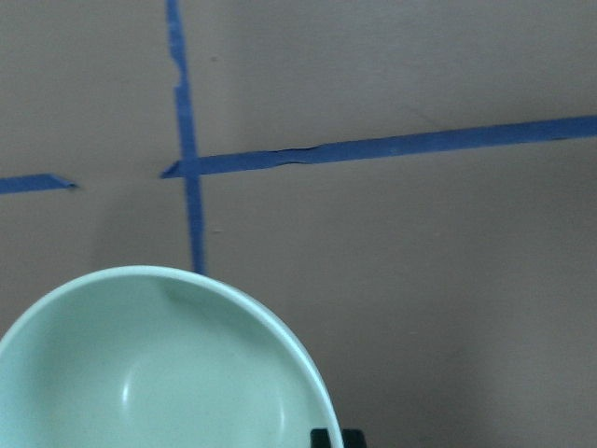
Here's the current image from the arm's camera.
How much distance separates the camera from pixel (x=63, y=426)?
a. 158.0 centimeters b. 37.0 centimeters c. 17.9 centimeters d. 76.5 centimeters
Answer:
c. 17.9 centimeters
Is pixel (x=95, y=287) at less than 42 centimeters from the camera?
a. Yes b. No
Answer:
a. Yes
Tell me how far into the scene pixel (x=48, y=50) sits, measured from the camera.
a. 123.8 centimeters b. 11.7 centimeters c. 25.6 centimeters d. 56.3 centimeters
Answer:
c. 25.6 centimeters
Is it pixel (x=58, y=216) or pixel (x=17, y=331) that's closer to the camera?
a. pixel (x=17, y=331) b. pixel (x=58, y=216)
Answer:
a. pixel (x=17, y=331)
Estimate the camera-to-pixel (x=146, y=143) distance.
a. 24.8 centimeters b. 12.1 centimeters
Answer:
a. 24.8 centimeters
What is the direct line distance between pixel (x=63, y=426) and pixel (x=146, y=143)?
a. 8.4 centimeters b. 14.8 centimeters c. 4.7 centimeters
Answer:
b. 14.8 centimeters
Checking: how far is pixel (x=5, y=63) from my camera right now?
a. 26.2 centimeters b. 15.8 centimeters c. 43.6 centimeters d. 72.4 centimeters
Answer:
a. 26.2 centimeters
